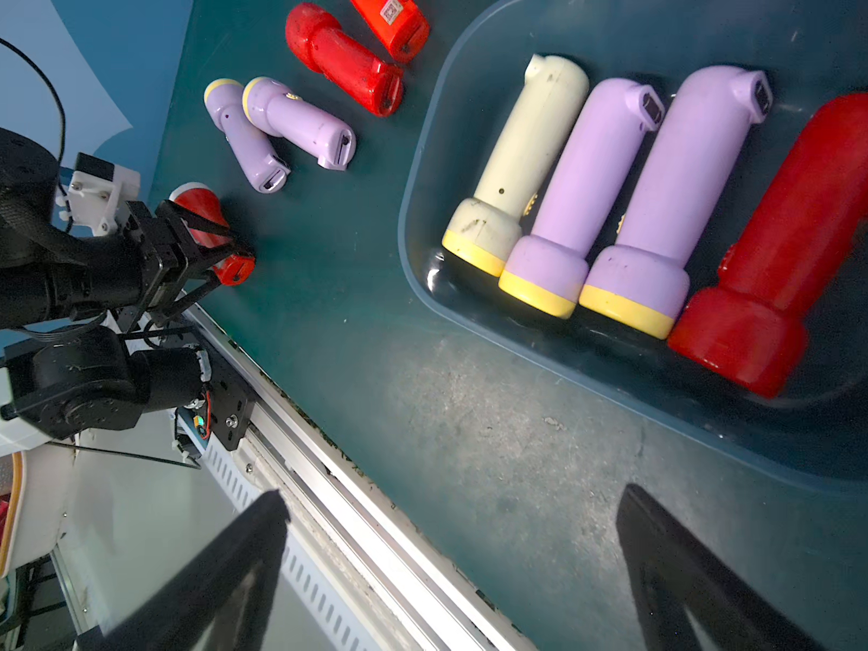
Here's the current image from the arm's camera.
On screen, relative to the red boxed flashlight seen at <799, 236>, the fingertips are lower.
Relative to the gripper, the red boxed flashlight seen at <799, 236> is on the right.
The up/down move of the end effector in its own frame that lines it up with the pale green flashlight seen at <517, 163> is 0.06 metres up.
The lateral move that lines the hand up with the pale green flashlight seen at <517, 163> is 0.05 metres right.
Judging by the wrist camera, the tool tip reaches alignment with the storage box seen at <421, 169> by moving up.
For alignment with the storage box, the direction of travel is left.
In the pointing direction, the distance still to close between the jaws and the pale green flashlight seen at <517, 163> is 0.17 metres.
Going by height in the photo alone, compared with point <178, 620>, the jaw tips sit higher.
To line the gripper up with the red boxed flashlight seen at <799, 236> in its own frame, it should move 0.15 metres right and 0.05 metres up.
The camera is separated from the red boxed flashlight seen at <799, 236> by 0.15 metres.
